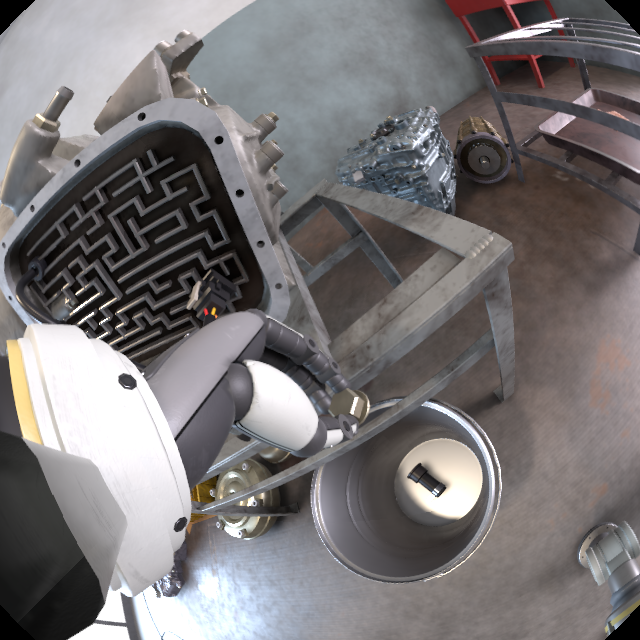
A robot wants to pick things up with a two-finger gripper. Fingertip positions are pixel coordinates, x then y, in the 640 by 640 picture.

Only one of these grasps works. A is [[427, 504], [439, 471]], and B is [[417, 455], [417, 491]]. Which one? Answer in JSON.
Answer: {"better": "A", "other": "blocked"}

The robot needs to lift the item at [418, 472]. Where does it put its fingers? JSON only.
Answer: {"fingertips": [[422, 488], [437, 472]]}

